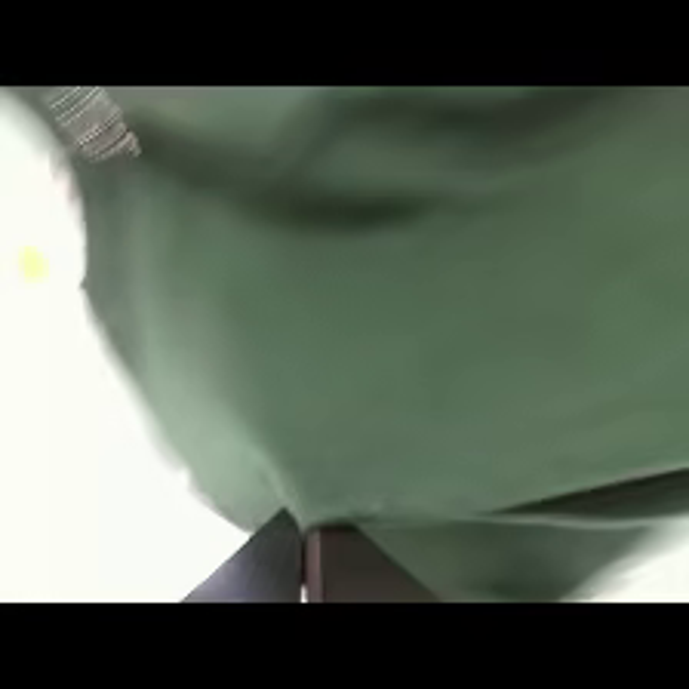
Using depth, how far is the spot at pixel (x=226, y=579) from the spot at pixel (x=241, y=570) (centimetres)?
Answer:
0.7
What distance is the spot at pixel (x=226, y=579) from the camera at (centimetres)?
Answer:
14.0
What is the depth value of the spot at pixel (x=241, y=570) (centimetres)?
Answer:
14.7
